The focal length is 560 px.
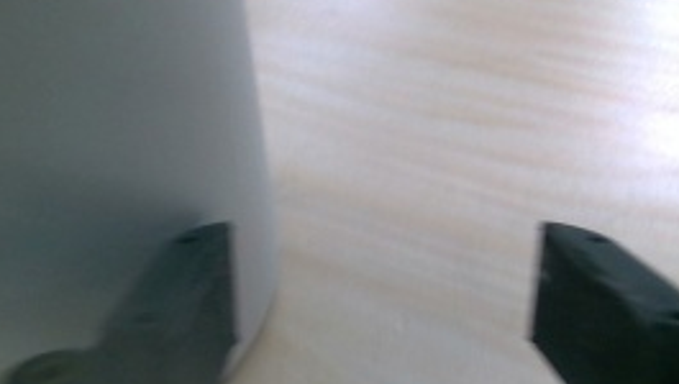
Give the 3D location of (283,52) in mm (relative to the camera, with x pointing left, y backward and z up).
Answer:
(25, -250, 61)

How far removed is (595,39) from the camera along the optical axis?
247 millimetres

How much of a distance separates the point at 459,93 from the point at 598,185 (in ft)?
0.214

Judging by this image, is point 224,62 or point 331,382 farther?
point 331,382

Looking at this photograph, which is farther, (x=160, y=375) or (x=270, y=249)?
(x=270, y=249)

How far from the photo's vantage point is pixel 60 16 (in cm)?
6.8

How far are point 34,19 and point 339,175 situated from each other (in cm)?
13.7

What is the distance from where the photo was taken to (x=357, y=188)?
0.193m

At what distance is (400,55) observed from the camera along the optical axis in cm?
24.5

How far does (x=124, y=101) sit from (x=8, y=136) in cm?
1.6

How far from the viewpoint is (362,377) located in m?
0.147

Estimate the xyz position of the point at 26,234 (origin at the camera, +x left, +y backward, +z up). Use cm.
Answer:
(4.3, -7.5, -0.6)

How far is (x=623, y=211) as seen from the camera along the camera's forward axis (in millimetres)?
182

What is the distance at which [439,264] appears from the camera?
0.170m

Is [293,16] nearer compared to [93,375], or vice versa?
[93,375]

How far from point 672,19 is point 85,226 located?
10.61 inches

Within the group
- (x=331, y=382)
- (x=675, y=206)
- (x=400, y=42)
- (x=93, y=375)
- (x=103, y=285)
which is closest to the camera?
(x=93, y=375)

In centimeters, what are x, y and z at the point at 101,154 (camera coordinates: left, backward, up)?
(3.3, -7.8, 0.5)

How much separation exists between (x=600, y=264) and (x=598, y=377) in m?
0.017

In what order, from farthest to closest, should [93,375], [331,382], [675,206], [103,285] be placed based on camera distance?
[675,206]
[331,382]
[103,285]
[93,375]

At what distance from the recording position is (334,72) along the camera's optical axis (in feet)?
0.782

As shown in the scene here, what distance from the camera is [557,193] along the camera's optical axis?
188 millimetres

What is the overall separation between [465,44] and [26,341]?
0.698 feet
